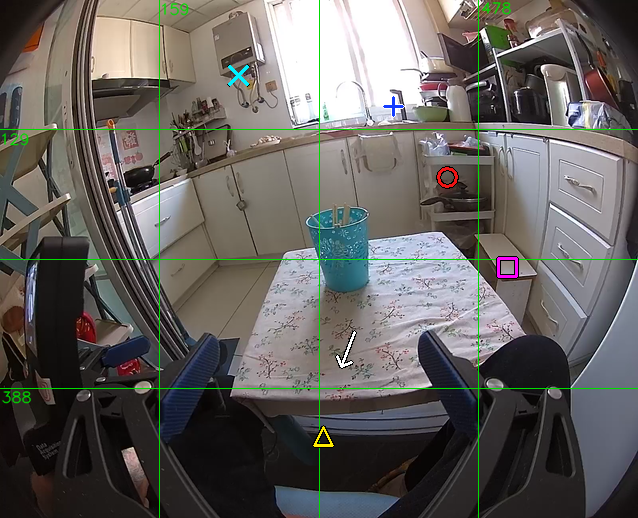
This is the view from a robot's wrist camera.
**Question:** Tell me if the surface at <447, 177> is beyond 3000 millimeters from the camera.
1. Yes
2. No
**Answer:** 2. No

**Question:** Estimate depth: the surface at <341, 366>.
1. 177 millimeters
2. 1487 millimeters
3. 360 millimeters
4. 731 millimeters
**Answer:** 3. 360 millimeters

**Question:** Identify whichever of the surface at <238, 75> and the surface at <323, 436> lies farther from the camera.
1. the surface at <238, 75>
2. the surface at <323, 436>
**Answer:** 1. the surface at <238, 75>

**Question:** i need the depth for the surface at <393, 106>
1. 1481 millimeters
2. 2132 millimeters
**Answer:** 1. 1481 millimeters

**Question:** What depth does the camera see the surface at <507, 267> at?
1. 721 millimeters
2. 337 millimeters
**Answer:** 1. 721 millimeters

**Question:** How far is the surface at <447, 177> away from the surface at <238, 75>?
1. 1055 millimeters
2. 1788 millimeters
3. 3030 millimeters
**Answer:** 2. 1788 millimeters

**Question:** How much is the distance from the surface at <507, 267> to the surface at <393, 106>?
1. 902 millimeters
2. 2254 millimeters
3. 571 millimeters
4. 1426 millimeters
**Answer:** 4. 1426 millimeters

